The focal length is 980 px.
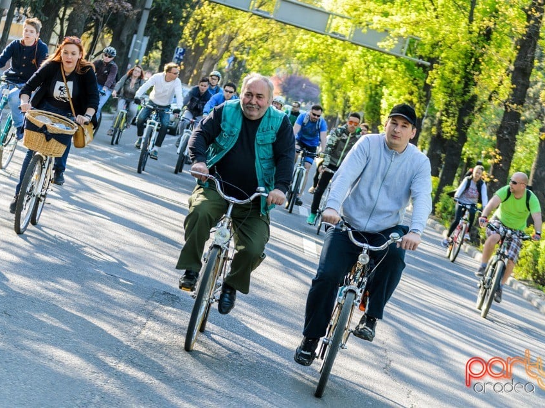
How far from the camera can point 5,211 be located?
9.74m

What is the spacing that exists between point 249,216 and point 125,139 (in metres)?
18.0

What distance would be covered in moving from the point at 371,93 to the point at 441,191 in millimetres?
23720

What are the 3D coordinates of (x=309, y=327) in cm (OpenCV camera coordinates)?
(24, 80, 632)

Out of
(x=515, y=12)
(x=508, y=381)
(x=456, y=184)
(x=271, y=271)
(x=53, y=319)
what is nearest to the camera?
(x=53, y=319)

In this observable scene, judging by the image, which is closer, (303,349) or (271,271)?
(303,349)

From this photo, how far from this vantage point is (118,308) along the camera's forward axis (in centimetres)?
705

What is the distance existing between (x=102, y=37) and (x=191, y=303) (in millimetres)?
33925

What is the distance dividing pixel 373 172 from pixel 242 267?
108cm

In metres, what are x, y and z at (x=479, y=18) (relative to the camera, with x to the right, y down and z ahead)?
(6.88, -6.17, 32.47)

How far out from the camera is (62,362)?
545 centimetres

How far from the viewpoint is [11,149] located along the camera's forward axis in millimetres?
12524

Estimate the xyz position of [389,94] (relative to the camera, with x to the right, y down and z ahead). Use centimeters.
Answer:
(536, -500, 4465)

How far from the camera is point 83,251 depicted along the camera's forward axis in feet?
28.8

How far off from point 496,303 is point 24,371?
10292mm

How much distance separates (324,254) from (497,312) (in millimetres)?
7525

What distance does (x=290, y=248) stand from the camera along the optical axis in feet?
42.7

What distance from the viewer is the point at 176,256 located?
384 inches

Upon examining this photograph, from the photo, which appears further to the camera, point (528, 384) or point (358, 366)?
point (528, 384)

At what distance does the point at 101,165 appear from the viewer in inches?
646

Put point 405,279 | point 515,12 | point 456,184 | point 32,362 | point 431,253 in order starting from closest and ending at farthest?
point 32,362 → point 405,279 → point 431,253 → point 515,12 → point 456,184

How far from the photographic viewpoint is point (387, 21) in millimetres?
35853

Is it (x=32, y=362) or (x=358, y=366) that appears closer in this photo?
(x=32, y=362)
